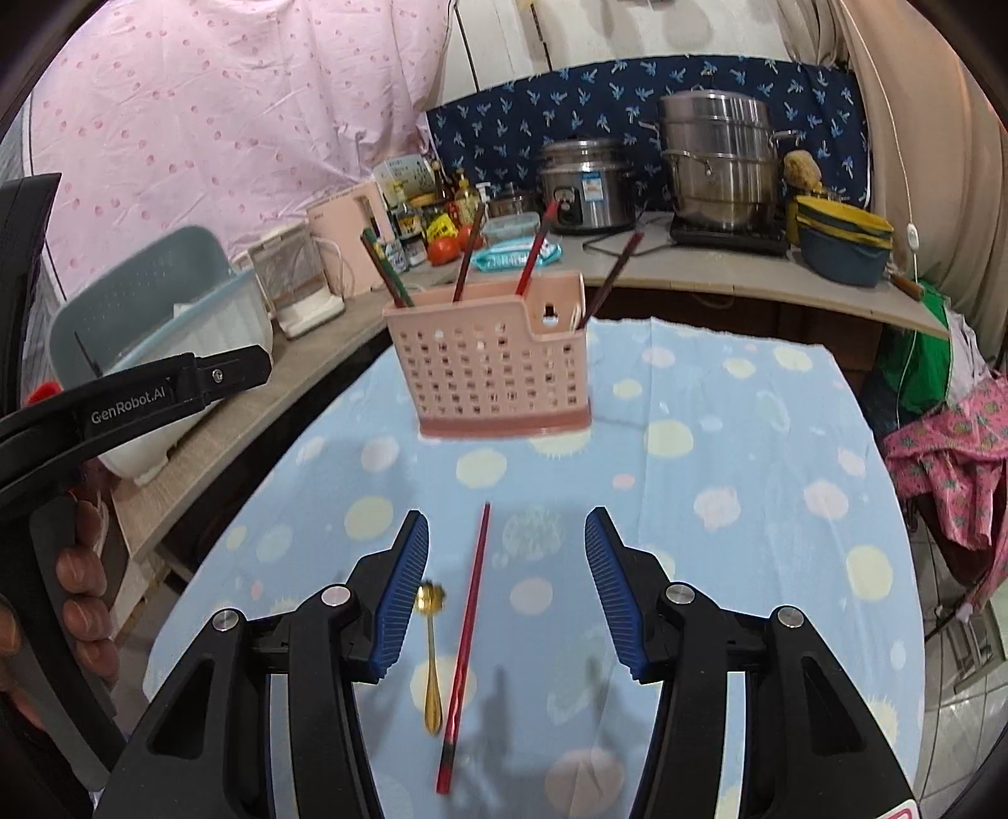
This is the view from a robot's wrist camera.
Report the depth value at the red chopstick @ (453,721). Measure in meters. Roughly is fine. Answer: 0.20 meters, roughly.
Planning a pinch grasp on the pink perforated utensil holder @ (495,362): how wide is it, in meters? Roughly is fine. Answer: Probably around 0.18 meters.
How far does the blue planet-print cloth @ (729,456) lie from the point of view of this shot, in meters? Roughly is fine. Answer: The blue planet-print cloth @ (729,456) sits about 0.32 meters away.
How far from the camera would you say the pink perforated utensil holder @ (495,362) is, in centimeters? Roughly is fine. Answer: The pink perforated utensil holder @ (495,362) sits about 36 centimeters away.
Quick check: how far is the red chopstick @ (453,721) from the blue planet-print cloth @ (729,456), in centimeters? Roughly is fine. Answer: My estimate is 32 centimeters.
